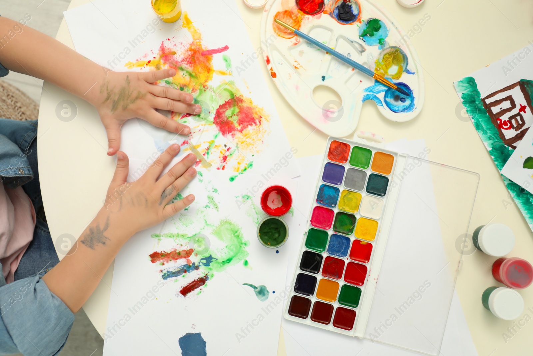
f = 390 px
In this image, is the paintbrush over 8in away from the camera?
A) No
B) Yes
B)

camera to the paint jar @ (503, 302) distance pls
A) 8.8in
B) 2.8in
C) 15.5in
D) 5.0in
C)

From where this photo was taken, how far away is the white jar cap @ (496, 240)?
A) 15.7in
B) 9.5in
A)

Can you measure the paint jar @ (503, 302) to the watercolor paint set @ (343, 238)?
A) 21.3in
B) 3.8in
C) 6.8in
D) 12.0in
C)

